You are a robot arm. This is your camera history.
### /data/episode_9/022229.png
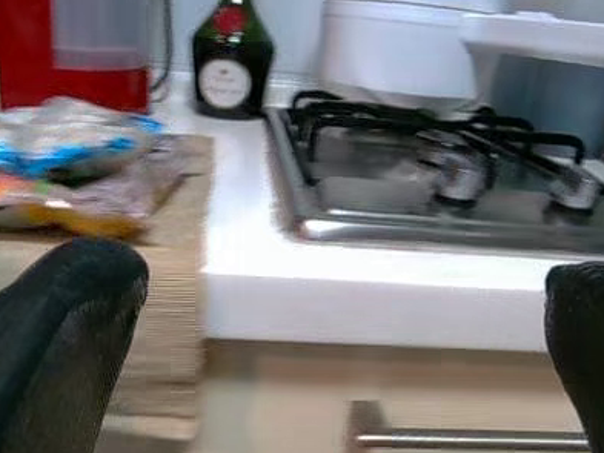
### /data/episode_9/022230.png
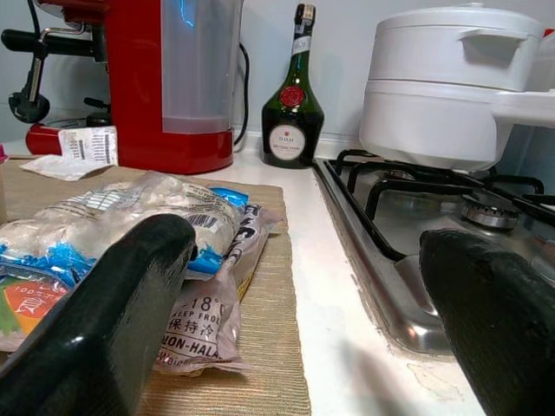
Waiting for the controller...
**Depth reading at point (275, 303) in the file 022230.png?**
Somewhere near 18.5 centimetres.

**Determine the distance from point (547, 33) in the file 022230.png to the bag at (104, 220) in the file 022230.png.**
Estimated: 66.3 centimetres.

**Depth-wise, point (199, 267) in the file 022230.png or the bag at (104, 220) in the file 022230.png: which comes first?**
Point (199, 267) in the file 022230.png is closer.

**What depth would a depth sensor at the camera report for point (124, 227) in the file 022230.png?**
Point (124, 227) in the file 022230.png sits about 15.3 centimetres away.

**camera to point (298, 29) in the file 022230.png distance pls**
Roughly 51.4 centimetres.

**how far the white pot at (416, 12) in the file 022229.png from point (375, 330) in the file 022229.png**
Approximately 36.5 centimetres.

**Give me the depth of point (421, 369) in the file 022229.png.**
32.7 centimetres, roughly.

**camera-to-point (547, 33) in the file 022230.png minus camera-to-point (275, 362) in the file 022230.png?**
Roughly 38.2 centimetres.

